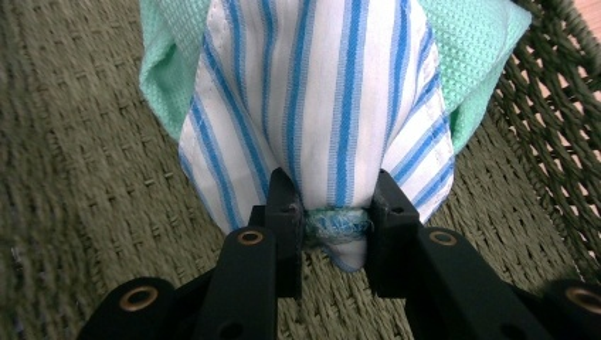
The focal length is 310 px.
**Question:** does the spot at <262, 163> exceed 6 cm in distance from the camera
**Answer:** yes

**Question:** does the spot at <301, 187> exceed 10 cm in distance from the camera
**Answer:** no

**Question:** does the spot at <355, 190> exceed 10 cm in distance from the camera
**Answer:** no

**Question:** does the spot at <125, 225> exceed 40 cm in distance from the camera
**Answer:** no

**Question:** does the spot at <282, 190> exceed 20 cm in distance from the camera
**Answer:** no

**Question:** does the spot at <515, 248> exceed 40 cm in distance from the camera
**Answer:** no

